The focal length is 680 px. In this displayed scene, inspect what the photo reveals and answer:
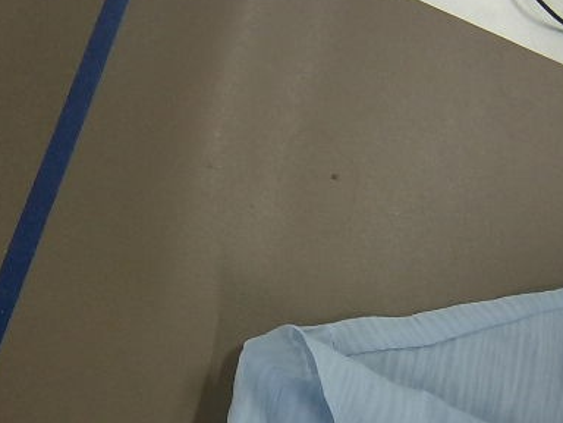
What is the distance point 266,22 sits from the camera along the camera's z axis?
0.334 metres

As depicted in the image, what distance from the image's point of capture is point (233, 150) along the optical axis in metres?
0.308

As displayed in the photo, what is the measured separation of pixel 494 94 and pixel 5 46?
0.803ft

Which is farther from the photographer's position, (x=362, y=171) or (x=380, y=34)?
(x=380, y=34)

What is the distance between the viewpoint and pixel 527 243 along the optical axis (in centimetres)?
34.8

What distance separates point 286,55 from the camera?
1.093ft

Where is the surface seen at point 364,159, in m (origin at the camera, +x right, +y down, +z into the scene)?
(0.040, -0.025, 0.331)

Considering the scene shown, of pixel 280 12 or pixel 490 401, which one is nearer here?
pixel 490 401

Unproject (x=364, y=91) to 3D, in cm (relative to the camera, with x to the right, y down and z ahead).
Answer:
(4.1, -5.9, 34.2)

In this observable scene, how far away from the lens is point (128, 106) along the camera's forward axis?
298 millimetres

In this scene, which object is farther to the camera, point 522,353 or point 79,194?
point 522,353

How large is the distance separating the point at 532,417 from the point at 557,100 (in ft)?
0.574

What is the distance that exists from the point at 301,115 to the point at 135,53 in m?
0.081

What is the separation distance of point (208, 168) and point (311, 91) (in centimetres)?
6.8

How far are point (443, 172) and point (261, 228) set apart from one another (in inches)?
4.06

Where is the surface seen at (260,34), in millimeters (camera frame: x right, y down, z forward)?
(-10, -85, 332)

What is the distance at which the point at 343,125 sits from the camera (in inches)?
13.09

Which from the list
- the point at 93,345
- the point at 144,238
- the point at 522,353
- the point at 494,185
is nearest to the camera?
the point at 93,345

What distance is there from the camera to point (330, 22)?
34.8 centimetres

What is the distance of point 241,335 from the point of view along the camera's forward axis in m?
0.284

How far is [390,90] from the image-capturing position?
0.348 metres

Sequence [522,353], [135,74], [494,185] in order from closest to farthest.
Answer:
[135,74], [522,353], [494,185]

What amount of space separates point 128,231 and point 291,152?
0.085 meters
